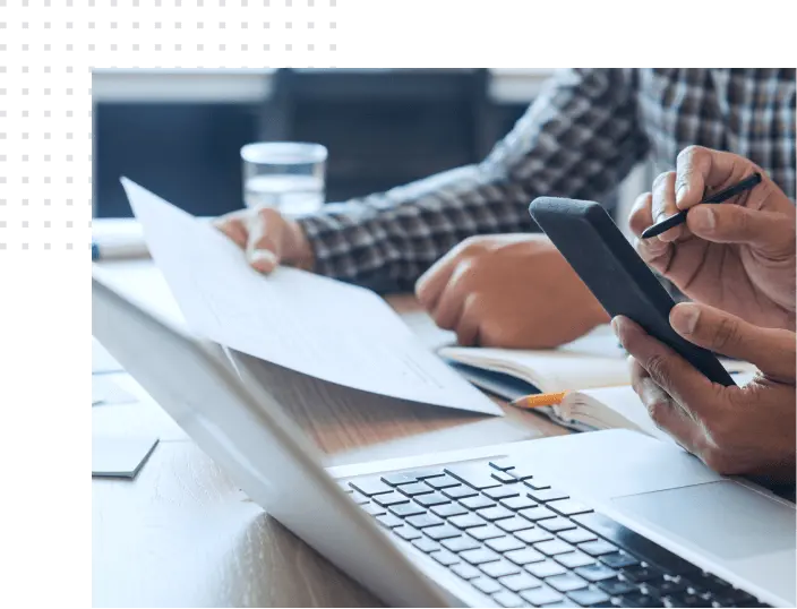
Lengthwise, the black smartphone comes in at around 15 centimeters.
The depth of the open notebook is 108 centimeters.
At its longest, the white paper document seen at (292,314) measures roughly 32 centimeters.
